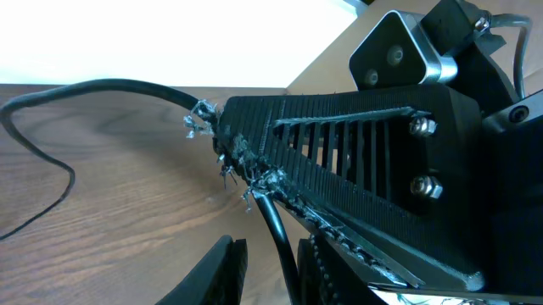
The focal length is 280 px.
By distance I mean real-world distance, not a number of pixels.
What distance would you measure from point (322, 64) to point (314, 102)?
948 millimetres

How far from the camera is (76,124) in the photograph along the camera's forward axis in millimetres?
497

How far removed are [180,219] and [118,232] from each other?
11.2cm

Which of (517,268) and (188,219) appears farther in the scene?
(188,219)

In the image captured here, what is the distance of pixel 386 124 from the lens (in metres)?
0.091

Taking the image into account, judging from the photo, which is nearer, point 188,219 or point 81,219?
point 81,219

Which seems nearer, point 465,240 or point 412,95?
point 465,240

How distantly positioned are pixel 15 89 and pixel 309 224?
601mm

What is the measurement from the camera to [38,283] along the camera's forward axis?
365 millimetres

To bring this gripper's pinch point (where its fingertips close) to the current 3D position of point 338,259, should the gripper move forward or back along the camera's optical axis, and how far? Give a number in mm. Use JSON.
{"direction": "back", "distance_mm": 22}

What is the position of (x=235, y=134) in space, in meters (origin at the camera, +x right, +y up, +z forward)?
(-0.010, 0.005, 0.076)

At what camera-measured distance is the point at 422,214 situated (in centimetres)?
7.4

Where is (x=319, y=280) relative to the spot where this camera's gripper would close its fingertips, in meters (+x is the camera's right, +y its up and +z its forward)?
(0.013, -0.001, -0.021)

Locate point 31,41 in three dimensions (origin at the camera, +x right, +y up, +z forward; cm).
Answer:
(-37.1, 17.2, 41.9)

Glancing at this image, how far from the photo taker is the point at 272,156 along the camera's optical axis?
2.94 inches

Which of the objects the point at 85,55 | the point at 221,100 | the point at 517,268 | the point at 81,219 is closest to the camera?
the point at 517,268

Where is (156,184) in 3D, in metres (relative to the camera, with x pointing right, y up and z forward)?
(-0.231, -0.062, 0.542)

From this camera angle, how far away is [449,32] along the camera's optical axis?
0.121 meters

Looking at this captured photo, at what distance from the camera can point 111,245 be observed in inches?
17.36

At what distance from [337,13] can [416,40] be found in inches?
30.40

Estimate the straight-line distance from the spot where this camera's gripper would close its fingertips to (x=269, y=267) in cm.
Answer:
56.6

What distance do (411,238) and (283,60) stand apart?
876mm

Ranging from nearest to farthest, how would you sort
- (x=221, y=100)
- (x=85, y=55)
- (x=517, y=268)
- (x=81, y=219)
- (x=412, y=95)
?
(x=517, y=268) → (x=412, y=95) → (x=81, y=219) → (x=85, y=55) → (x=221, y=100)

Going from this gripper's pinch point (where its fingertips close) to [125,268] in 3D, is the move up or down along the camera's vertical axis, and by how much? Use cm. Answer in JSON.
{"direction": "down", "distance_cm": 15.2}

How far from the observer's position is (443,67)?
0.120 meters

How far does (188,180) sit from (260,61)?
1.406ft

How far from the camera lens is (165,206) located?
531 millimetres
